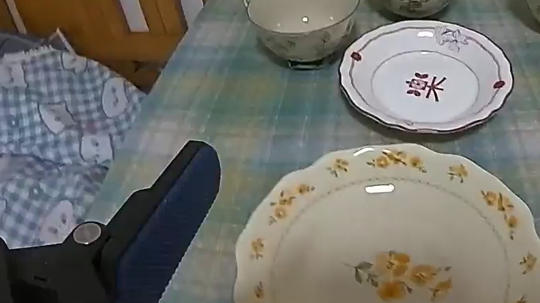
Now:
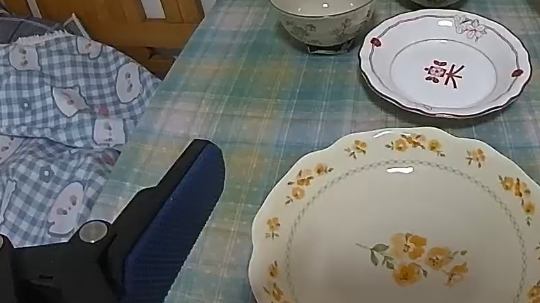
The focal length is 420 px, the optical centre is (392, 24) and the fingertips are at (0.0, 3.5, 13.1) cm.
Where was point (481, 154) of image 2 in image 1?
[463, 169]
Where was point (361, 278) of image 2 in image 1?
[346, 295]
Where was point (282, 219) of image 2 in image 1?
[266, 240]
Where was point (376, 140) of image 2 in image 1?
[357, 158]
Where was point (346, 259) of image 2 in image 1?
[331, 277]
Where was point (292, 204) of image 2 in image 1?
[275, 224]
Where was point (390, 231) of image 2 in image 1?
[373, 249]
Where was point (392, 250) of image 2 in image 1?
[376, 267]
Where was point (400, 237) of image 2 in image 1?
[384, 255]
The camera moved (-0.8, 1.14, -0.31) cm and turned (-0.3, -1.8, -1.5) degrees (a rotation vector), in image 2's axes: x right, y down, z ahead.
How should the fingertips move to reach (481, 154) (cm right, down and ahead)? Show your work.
In image 1: (463, 169)
Lens distortion: too large to triangulate
Estimated depth: about 31.8 cm
Right of the camera: about 7.1 cm
Down from the camera: about 10.4 cm
From the fingertips = (right, down, depth) - fingertips = (7.1, 10.4, 31.8) - (0.0, 3.5, 13.1) = (7.1, 6.9, 18.7) cm
Is that point where the fingertips would close? no
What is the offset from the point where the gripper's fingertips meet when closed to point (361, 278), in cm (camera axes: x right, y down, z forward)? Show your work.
In image 1: (346, 295)
Lens distortion: too large to triangulate
Estimated depth: about 25.3 cm
Right of the camera: about -2.2 cm
Down from the camera: about 17.7 cm
From the fingertips = (right, down, depth) - fingertips = (-2.2, 17.7, 25.3) - (0.0, 3.5, 13.1) = (-2.2, 14.2, 12.2) cm
Is that point where the fingertips would close? no
